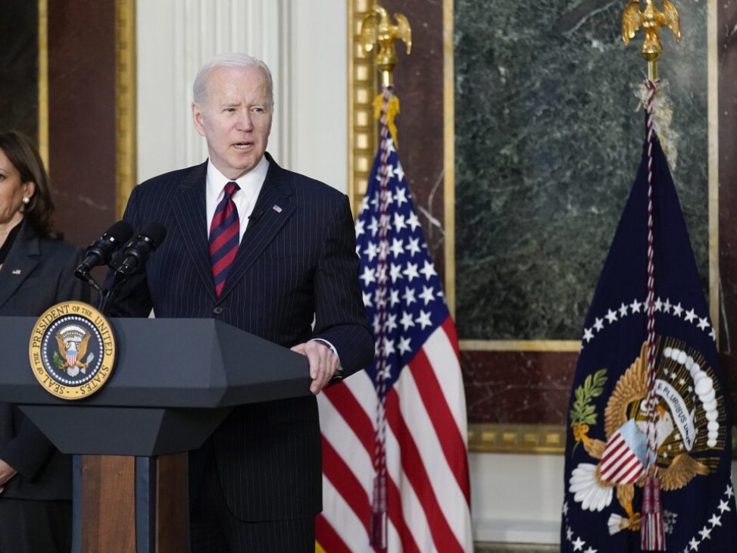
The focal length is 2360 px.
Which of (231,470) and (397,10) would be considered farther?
(397,10)

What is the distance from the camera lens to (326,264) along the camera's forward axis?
197 inches

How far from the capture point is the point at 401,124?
9142mm

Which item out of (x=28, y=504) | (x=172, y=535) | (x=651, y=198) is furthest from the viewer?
(x=651, y=198)

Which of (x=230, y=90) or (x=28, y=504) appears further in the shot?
(x=28, y=504)

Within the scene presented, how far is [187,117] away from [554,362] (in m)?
1.72

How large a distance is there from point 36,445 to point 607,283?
2451 mm

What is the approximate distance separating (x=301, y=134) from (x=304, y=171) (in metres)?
0.15

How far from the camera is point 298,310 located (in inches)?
197

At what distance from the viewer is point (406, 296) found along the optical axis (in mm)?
8345

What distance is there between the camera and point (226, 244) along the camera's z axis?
16.4ft

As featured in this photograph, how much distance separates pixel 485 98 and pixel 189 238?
4176mm

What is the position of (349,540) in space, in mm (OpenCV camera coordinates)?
(-66, 920, 8211)

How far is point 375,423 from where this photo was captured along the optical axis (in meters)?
8.25

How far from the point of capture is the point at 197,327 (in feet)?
12.9

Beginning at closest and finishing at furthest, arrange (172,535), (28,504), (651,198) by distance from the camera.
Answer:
(172,535) → (28,504) → (651,198)

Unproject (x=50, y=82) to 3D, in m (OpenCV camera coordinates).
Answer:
(-1.29, -0.79, 9.51)

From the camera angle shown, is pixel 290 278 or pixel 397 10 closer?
pixel 290 278

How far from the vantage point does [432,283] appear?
8.34m

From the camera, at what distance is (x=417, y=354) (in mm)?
8306

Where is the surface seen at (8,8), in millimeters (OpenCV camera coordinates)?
(-1459, -1086, 9544)

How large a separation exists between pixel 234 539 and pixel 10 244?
2.19m

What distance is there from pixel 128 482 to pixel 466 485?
4078mm
